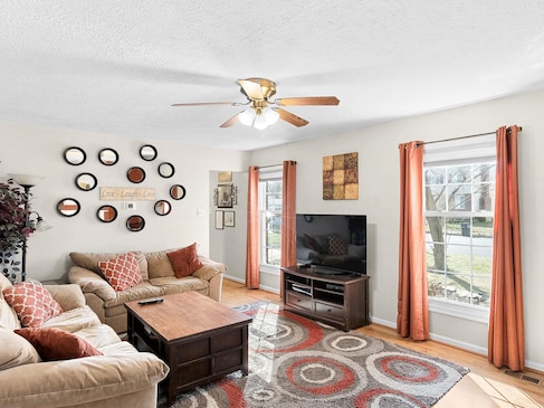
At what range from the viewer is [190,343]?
2626mm

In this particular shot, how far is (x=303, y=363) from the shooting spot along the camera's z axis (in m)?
3.02

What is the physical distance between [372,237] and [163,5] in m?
3.23

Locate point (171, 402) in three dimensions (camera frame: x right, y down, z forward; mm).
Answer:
(-709, 1421, 2481)

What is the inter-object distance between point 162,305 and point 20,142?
2.83m

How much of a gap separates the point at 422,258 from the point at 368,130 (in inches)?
66.4

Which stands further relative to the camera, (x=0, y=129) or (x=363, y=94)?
(x=0, y=129)

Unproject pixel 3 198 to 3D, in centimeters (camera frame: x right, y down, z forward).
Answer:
(-285, -5, 398)

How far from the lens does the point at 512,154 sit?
287 cm

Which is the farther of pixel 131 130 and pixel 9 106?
pixel 131 130

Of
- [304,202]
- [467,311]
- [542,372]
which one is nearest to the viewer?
[542,372]

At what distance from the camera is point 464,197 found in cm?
342

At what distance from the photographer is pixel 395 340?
139 inches

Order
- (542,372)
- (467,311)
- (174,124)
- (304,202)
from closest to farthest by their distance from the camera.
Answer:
(542,372), (467,311), (174,124), (304,202)

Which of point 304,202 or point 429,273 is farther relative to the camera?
point 304,202

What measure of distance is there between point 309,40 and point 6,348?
2.20m

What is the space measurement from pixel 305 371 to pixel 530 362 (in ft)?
6.53

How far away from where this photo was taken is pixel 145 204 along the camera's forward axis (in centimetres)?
530

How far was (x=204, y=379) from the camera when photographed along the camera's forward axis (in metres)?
2.66

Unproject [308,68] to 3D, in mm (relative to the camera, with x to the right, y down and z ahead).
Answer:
(271, -962, 2494)

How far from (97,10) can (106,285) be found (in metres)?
2.97

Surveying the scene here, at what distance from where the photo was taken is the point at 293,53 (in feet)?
7.43

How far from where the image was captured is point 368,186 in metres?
4.21
